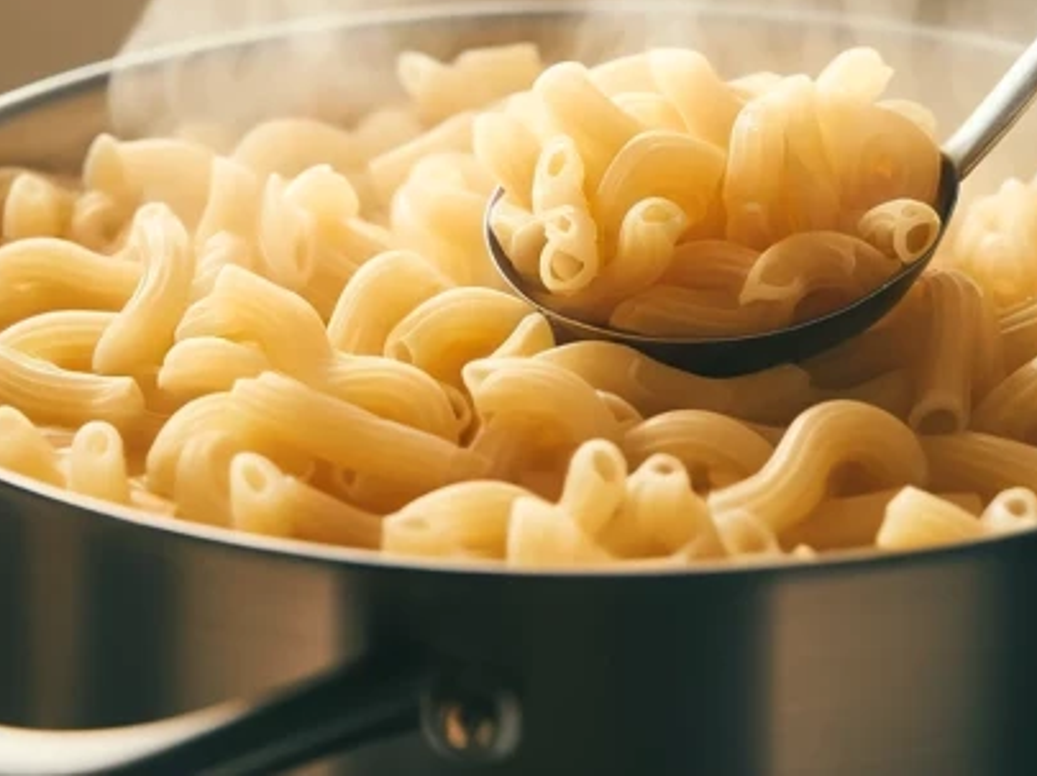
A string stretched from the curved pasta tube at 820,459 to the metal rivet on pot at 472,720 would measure 3.6 inches.
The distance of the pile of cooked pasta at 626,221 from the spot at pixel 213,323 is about 2.6 inches.
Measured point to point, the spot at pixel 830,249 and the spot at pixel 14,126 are 6.2 inches apart.
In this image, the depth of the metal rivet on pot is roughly 15.8 inches.
